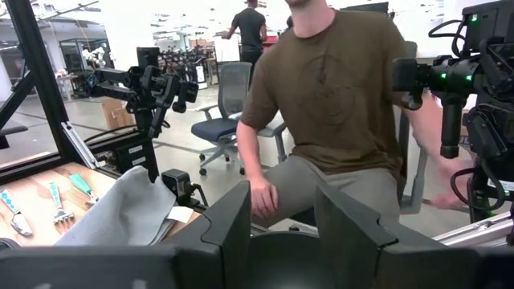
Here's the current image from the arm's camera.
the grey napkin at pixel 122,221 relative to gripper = left 20 cm, down 17 cm, forward 21 cm
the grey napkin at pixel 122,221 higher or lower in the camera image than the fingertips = lower
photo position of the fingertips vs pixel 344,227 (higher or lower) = higher
